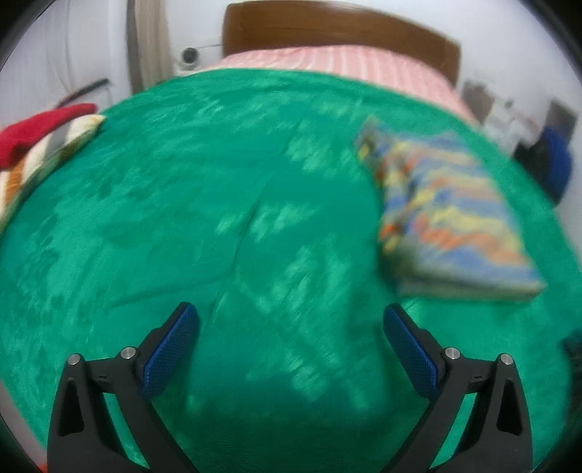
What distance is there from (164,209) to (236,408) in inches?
5.74

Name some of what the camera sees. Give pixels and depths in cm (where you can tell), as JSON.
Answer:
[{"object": "striped pillow", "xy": [56, 142]}, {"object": "folded striped knit garment", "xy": [447, 215]}, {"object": "green bedspread", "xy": [218, 204], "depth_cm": 16.3}]

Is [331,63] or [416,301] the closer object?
[416,301]

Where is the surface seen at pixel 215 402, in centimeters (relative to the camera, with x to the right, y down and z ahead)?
(-3.3, 7.4, 8.0)

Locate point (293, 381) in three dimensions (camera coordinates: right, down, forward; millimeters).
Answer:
(3, 65, 90)

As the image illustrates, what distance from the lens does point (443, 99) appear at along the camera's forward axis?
35.37 inches

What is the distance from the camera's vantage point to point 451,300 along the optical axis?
0.117 metres

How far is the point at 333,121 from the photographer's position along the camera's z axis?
309mm

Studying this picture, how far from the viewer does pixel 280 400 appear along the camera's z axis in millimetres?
83

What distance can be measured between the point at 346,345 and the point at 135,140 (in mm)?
351

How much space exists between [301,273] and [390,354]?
0.069 m

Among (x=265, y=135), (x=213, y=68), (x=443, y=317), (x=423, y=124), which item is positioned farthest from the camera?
(x=213, y=68)

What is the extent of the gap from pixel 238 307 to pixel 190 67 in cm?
213.1

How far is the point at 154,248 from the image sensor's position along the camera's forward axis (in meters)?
0.131

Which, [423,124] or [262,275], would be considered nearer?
[262,275]

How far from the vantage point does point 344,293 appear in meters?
0.122

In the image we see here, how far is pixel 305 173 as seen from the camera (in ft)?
0.650

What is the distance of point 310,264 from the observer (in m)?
0.133
